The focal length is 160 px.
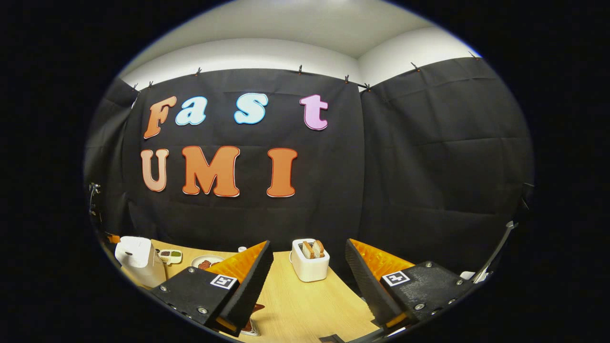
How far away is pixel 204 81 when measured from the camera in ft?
2.190

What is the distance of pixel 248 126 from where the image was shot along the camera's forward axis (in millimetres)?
788

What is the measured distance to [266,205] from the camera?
83.4cm

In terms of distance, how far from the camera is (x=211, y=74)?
677 millimetres

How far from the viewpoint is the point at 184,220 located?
0.682m

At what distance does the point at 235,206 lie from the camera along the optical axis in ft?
2.571

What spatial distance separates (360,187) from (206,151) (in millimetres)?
994

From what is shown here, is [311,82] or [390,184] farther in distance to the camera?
[311,82]

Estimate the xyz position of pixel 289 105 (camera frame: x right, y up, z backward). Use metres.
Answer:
(-0.108, 0.488, -0.852)

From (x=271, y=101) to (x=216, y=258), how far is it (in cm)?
107.7

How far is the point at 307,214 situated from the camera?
0.901m

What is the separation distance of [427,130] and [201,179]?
1270 millimetres

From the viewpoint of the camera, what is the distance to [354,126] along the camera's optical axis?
96.6 cm

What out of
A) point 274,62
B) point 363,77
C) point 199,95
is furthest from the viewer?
point 363,77

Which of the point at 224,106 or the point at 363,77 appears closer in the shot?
the point at 224,106

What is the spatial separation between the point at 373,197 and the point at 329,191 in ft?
0.949

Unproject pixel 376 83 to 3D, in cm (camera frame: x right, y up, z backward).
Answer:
(56.8, 85.1, -93.2)
